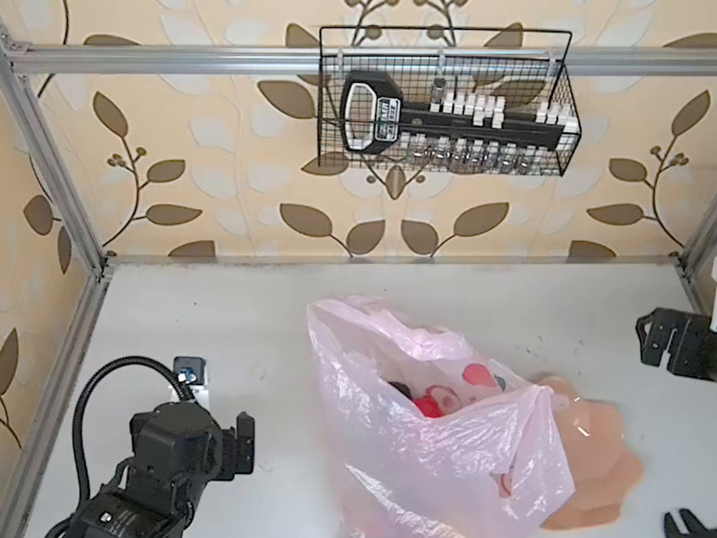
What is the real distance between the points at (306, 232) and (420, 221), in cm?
22.1
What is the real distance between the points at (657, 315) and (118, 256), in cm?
101.0
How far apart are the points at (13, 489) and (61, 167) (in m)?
0.545
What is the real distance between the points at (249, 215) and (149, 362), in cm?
57.4
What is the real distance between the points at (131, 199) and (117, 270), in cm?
15.5
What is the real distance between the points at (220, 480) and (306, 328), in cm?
20.1
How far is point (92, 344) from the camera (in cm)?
111.7
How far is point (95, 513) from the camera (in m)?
0.546
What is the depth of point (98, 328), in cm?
113.9
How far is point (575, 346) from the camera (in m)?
1.100
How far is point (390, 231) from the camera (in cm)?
121.3
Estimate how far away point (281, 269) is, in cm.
122.0
